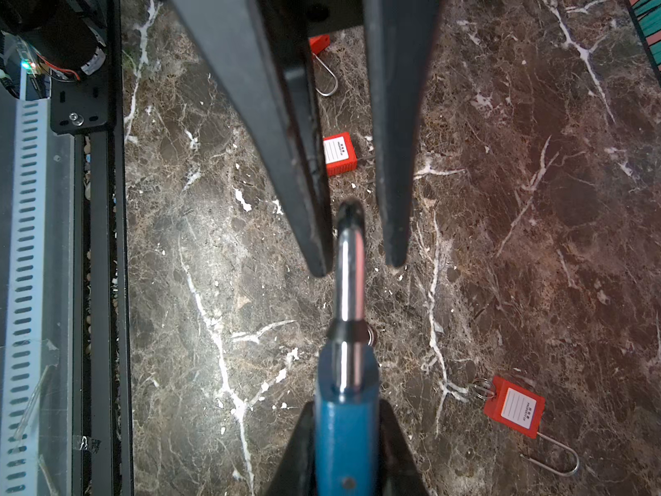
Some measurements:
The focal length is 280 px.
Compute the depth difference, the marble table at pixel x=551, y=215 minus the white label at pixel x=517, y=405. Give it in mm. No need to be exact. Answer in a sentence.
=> The extra depth of the marble table at pixel x=551, y=215 over the white label at pixel x=517, y=405 is 60mm.
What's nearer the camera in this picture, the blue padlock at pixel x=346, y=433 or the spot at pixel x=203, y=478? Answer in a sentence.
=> Measured from the camera, the closer of the blue padlock at pixel x=346, y=433 and the spot at pixel x=203, y=478 is the blue padlock at pixel x=346, y=433.
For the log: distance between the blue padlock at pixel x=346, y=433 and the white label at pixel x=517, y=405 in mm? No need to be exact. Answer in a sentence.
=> Between the blue padlock at pixel x=346, y=433 and the white label at pixel x=517, y=405, the distance is 301mm.
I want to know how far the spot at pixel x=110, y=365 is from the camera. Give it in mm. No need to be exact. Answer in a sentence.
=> Looking through the camera, the spot at pixel x=110, y=365 is about 309mm away.
